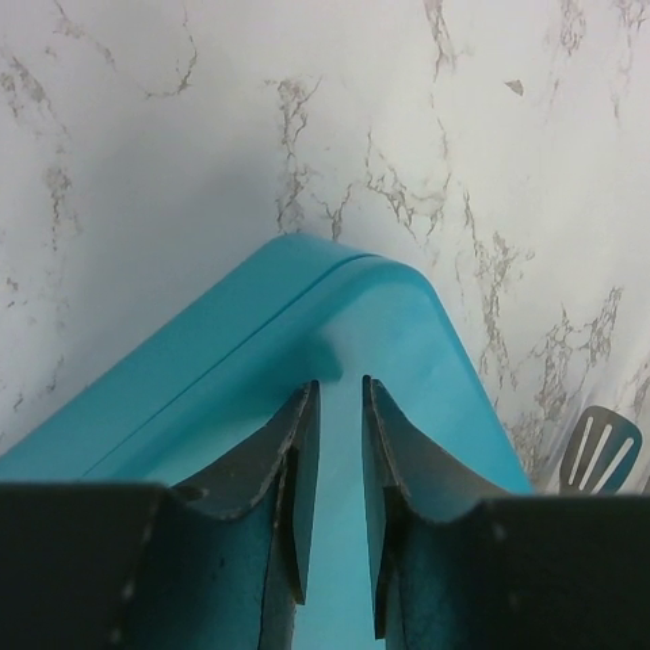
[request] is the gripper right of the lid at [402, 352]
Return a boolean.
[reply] false
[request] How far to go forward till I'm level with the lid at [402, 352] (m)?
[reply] 0.017 meters
